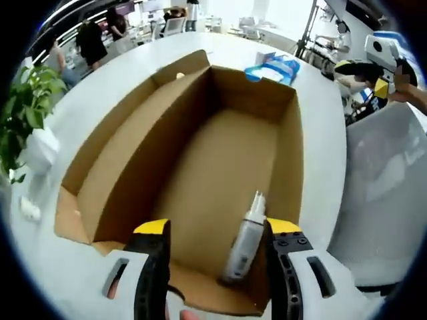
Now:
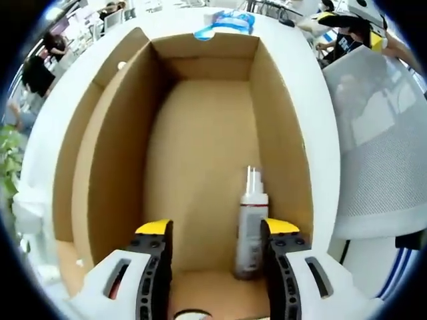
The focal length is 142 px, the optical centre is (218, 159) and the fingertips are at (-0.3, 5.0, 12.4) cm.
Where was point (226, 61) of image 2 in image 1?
[265, 103]
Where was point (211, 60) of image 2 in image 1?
[254, 98]
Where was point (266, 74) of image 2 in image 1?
[292, 123]
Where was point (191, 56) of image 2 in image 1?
[239, 90]
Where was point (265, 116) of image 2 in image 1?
[283, 156]
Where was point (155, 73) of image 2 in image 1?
[207, 94]
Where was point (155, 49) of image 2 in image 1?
[213, 75]
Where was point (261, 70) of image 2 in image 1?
[289, 119]
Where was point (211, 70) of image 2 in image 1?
[252, 106]
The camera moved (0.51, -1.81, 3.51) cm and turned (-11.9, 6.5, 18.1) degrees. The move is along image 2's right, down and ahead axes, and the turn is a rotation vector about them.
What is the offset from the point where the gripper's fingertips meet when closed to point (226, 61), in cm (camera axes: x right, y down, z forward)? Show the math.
Match in image 1: (265, 103)
Lens distortion: too large to triangulate
Estimated depth ≈ 17.5 cm
Right of the camera ≈ 1.2 cm
Down from the camera ≈ -14.6 cm
Offset = (right, down, depth) - fingertips = (1.2, -14.6, 17.5) - (-0.3, 5.0, 12.4) = (1.5, -19.6, 5.1) cm
Would the fingertips close on that exact spot? no
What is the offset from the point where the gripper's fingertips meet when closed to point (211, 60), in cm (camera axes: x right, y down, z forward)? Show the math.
Match in image 1: (254, 98)
Lens distortion: too large to triangulate
Estimated depth ≈ 17.2 cm
Right of the camera ≈ -1.0 cm
Down from the camera ≈ -14.6 cm
Offset = (right, down, depth) - fingertips = (-1.0, -14.6, 17.2) - (-0.3, 5.0, 12.4) = (-0.7, -19.6, 4.8) cm
Would the fingertips close on that exact spot? no
